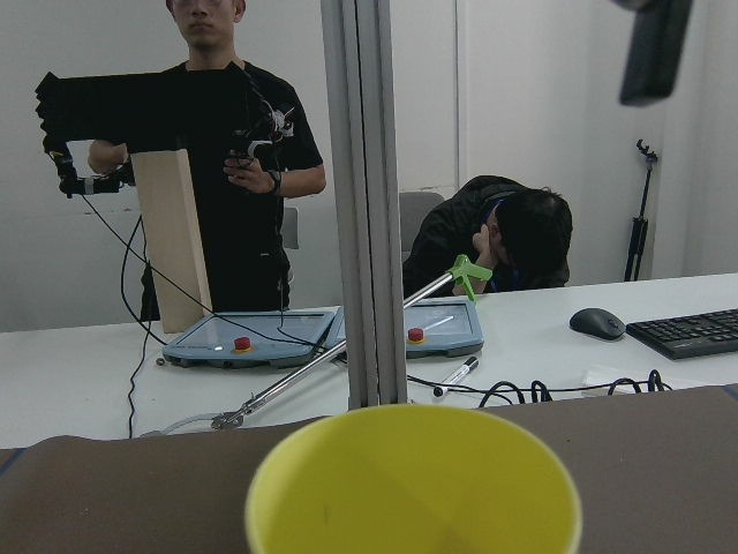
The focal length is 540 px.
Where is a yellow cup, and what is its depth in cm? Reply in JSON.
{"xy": [408, 479], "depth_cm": 16.1}
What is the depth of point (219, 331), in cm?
110.9
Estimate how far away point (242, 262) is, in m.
1.471
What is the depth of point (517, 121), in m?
2.444
